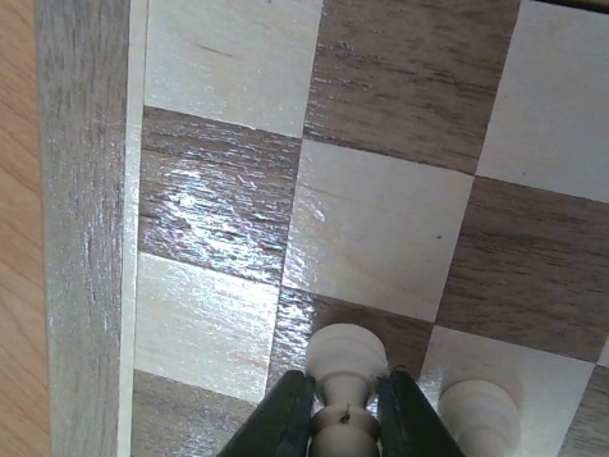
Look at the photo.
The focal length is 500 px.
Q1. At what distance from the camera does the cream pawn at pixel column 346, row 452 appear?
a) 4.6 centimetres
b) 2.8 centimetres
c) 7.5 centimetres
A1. c)

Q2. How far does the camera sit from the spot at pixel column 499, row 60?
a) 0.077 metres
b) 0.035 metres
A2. a)

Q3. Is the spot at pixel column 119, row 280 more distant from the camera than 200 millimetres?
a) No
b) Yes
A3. a)

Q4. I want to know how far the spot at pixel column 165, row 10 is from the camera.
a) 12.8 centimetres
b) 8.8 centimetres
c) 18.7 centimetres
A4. b)

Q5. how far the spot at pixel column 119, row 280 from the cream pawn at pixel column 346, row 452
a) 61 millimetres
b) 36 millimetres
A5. a)

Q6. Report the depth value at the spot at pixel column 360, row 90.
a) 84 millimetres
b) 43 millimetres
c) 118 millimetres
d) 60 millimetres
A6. a)

